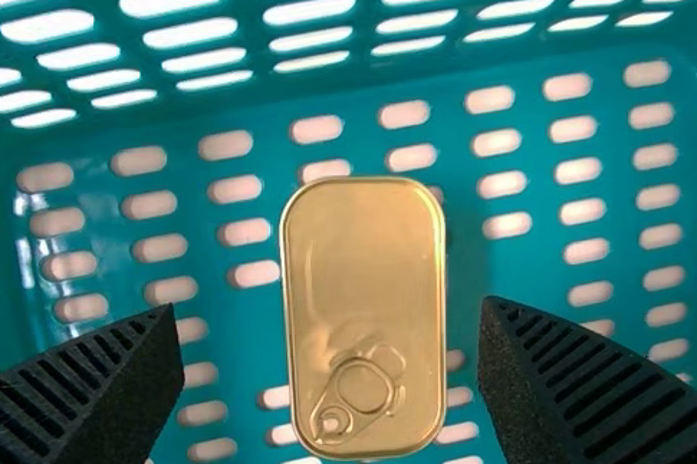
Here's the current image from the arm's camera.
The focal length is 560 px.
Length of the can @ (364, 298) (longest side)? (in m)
0.102 m.
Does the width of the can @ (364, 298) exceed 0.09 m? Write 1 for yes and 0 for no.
0
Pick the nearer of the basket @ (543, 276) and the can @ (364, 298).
The can.
